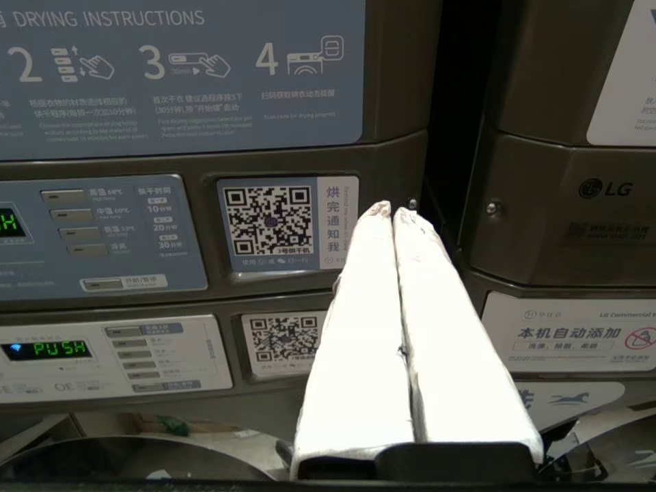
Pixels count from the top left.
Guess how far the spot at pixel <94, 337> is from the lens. 39.3 cm
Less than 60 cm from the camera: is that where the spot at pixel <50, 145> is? yes
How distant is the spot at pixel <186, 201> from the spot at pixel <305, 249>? 9.5 cm
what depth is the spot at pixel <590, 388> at 47.0 cm
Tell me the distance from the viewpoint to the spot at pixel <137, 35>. 24.9 cm
